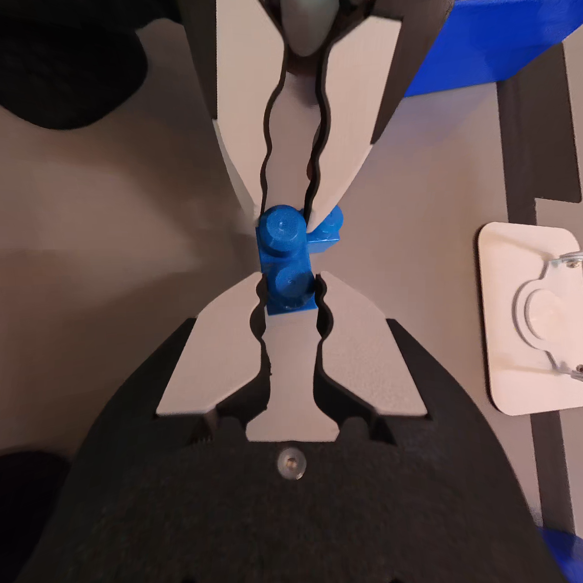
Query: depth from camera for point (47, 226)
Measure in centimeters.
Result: Somewhere near 19.9 cm.
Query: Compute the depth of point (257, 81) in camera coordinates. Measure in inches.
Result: Roughly 4.0 in from the viewpoint.
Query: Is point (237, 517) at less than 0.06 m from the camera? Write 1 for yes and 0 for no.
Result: 1
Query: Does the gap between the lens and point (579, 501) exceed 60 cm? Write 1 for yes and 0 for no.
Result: 0
